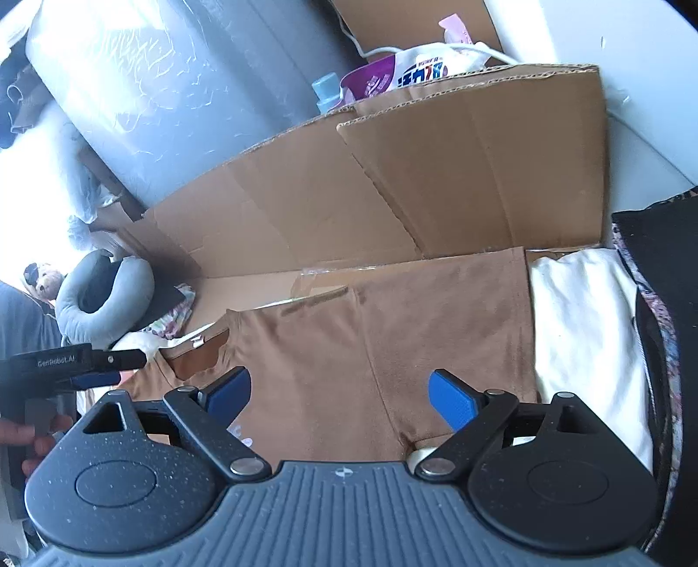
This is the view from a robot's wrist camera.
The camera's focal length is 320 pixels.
shallower of the spot at pixel (250,161) and the spot at pixel (479,77):
the spot at pixel (479,77)
measured depth of the spot at pixel (403,432):
27.3 cm
which farther the spot at pixel (488,310) vs the spot at pixel (584,441):
the spot at pixel (488,310)
depth reading for the spot at pixel (118,329):
56.1 cm
straight-line distance the spot at pixel (479,77) to the spot at pixel (519,241):
18.7 cm
the spot at pixel (519,241) depth:
33.1 cm
Euclidean the spot at pixel (584,441)–the spot at pixel (250,161):
43.2 cm
